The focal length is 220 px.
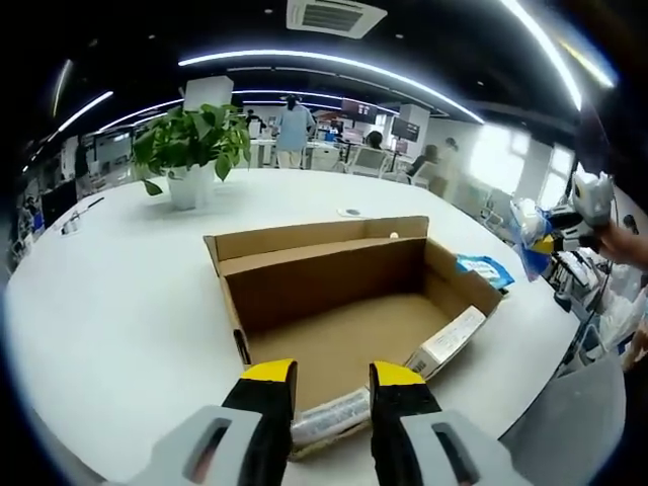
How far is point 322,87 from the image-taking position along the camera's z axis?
4.145m

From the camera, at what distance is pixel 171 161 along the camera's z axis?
0.351m

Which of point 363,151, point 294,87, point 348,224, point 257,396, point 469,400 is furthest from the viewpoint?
point 294,87

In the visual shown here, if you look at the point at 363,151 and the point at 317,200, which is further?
the point at 363,151

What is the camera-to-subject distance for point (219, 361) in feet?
0.621

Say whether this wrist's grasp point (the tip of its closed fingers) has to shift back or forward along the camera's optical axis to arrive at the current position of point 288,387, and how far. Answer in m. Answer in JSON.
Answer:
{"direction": "back", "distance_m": 0.039}

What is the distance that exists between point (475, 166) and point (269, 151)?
4242 mm

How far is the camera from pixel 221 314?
0.242m

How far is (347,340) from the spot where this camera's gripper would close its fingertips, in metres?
0.126

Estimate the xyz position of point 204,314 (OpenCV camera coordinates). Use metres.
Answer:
(-0.167, 0.066, 0.235)

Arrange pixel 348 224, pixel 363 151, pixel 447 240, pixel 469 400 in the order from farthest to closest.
pixel 363 151 → pixel 447 240 → pixel 348 224 → pixel 469 400

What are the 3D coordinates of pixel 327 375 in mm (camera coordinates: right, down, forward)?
(-6, 116, 200)

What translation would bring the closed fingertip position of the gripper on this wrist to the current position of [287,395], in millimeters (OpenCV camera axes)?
(-17, 7, -46)

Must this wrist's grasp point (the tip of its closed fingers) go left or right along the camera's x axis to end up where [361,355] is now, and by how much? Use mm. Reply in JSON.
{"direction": "right", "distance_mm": 35}

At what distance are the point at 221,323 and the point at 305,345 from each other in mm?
108

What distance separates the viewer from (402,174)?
2749 millimetres

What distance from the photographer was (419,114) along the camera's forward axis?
422.4cm

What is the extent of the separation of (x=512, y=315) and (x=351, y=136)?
10.674ft

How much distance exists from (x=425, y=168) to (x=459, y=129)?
2789 millimetres

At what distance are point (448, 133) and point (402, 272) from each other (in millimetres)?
5718

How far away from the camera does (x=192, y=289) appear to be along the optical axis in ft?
0.869

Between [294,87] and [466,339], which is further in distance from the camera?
[294,87]

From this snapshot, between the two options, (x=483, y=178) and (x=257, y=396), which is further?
(x=483, y=178)

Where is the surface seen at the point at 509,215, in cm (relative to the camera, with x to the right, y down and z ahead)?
(237.3, -65.1, 208.4)

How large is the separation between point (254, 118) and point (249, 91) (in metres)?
1.134

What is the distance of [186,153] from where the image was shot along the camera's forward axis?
0.358 meters

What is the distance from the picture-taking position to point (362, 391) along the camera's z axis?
16.6cm
